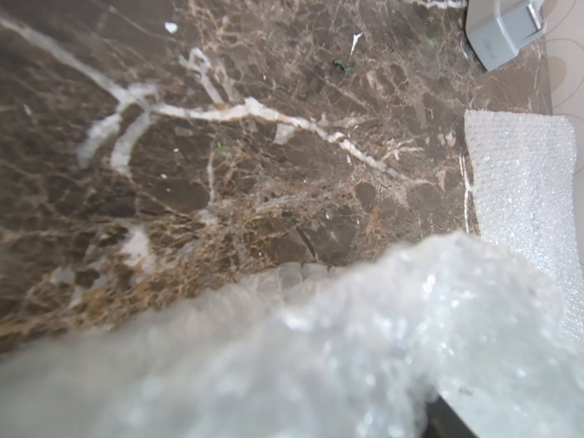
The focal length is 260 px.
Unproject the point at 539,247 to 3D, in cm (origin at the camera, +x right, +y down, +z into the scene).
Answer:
(28.3, 3.0, 28.4)

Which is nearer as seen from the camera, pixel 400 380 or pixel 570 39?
pixel 400 380

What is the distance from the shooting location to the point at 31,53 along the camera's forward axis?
7.9 centimetres

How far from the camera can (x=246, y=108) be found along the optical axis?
113 millimetres

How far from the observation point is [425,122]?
0.185 m

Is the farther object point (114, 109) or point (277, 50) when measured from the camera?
point (277, 50)

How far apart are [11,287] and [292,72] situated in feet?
0.411

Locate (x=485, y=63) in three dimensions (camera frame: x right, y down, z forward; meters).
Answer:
(0.182, -0.137, 0.238)

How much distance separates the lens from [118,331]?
85 mm

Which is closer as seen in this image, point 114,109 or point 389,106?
point 114,109

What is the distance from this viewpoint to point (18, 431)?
0.070 m

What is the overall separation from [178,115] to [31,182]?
0.047 m

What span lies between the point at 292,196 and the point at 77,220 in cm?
7.8

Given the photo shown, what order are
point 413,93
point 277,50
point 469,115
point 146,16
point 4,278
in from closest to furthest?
point 4,278 < point 146,16 < point 277,50 < point 413,93 < point 469,115

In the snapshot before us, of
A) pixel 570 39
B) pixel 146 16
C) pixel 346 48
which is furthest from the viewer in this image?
pixel 570 39

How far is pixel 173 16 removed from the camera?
100 millimetres

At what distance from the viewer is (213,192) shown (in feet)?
0.339

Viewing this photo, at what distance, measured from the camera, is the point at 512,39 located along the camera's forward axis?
217 millimetres

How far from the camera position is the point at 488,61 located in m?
0.235

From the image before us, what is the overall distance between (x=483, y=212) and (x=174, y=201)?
0.804ft

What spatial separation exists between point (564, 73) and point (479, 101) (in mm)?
323

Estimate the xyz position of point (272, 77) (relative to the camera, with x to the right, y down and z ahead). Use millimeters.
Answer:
(-9, -61, 120)

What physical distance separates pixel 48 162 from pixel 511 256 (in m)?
0.336
